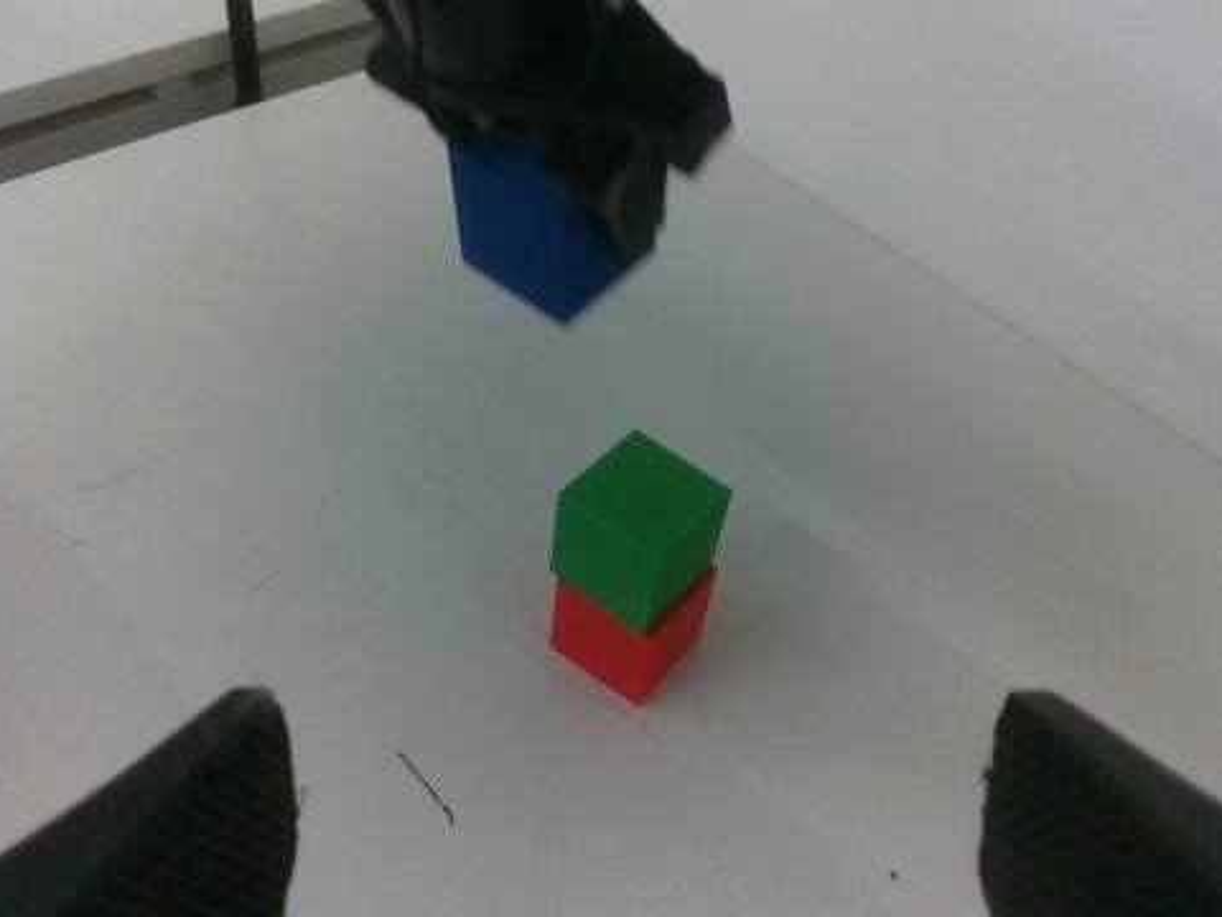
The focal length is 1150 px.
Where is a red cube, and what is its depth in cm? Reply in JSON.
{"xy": [627, 658], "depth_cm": 48.1}
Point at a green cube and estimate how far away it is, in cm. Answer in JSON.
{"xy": [645, 505], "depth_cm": 44.6}
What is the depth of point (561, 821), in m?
0.455
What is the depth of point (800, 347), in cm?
68.0
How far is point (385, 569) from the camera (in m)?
0.531
